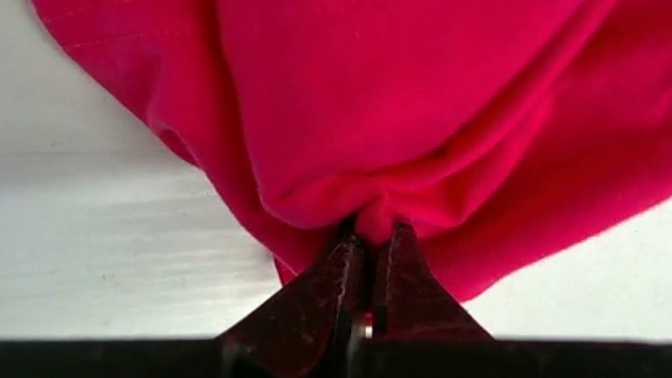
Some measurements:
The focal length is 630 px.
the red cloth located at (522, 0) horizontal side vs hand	right
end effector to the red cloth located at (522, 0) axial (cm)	4
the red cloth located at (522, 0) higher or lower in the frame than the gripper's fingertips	higher
